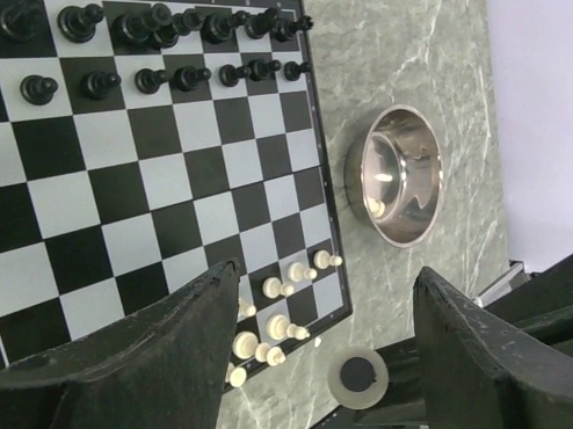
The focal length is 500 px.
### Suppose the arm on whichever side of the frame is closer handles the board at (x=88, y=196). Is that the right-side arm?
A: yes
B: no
B

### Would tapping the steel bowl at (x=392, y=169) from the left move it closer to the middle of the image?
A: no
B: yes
A

